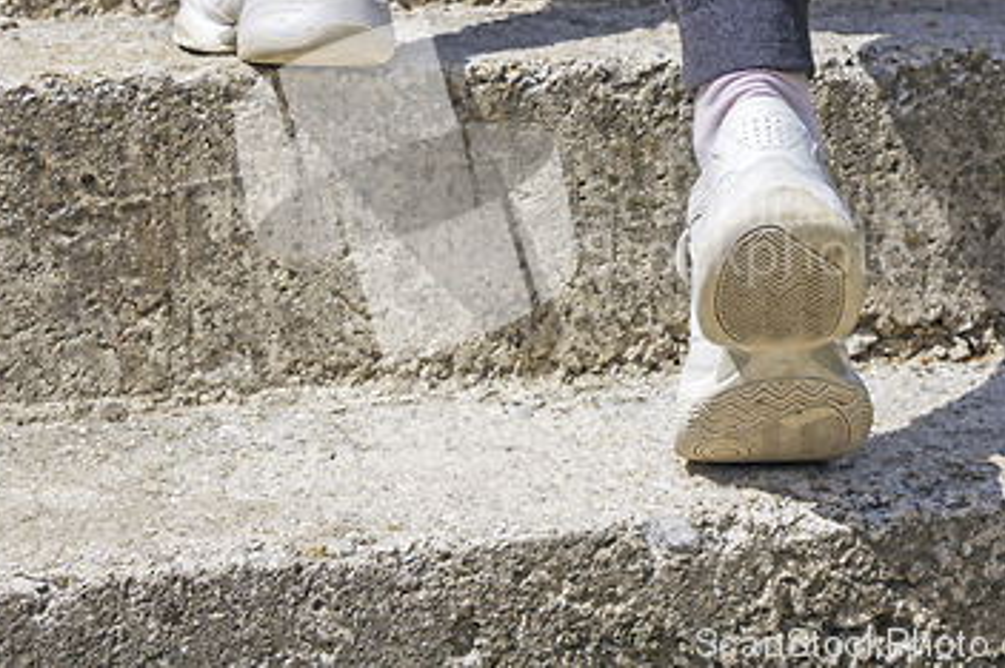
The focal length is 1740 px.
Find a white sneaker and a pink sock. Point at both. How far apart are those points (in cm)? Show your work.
White sneaker: at (769, 298), depth ≈ 86.8 cm
Pink sock: at (740, 92), depth ≈ 93.3 cm
Offset in the image plane ≈ 10.6 cm
Depth offset = 93.3 - 86.8 = 6.5 cm
Total distance = √(offset in the image plane² + depth offset²) = √(10.6² + 6.5²) = 12.4 cm
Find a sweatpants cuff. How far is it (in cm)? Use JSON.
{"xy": [743, 27], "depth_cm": 92.5}
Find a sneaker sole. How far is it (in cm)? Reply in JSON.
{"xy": [778, 415], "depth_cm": 92.4}
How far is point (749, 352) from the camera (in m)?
0.896
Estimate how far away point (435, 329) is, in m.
1.117
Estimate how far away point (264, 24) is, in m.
1.066
